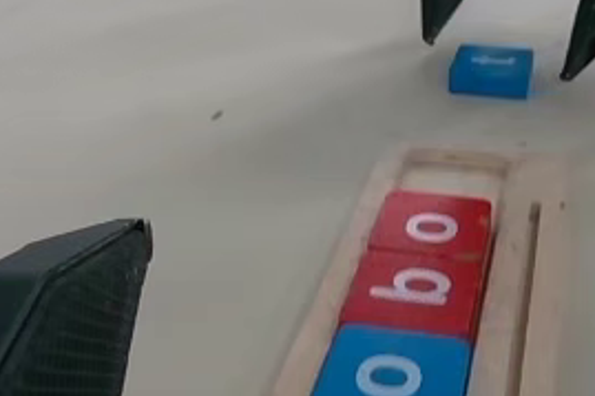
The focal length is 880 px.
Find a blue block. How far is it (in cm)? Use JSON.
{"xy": [388, 379], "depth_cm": 19.7}
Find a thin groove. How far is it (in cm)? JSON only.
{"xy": [534, 213], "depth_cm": 26.6}
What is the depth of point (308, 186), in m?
0.286
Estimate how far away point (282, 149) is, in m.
0.309
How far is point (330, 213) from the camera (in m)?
0.273
